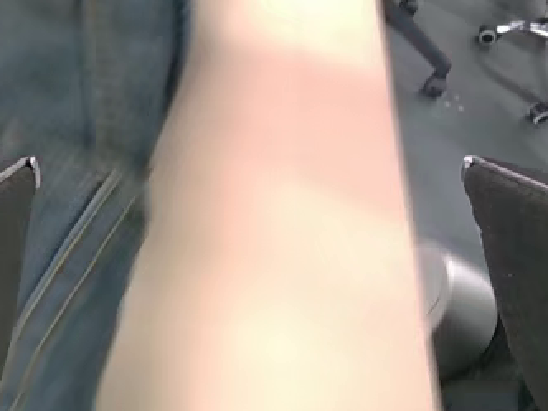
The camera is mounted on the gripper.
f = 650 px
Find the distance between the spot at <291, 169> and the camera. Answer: Around 26.6 cm
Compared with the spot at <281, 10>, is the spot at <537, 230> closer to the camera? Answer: Yes
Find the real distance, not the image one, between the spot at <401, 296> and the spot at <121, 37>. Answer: Around 14.5 cm
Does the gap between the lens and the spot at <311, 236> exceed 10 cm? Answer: Yes
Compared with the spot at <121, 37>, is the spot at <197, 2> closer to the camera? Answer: No
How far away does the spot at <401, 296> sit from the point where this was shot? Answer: Around 25.1 cm
